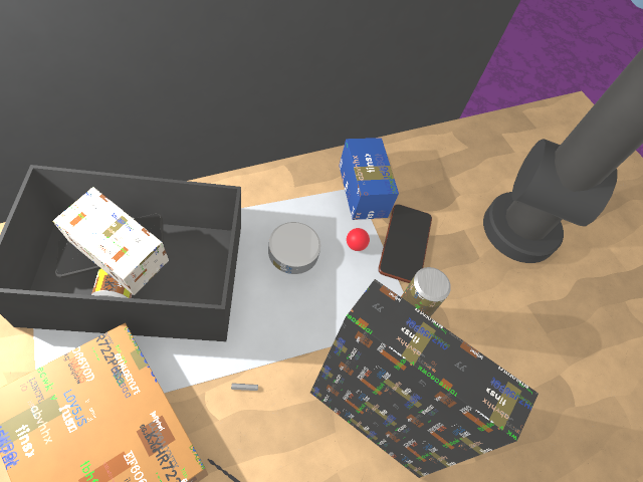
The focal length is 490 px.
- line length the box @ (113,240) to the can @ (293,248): 0.276m.
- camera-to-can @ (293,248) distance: 0.795m.
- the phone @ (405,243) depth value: 0.864m.
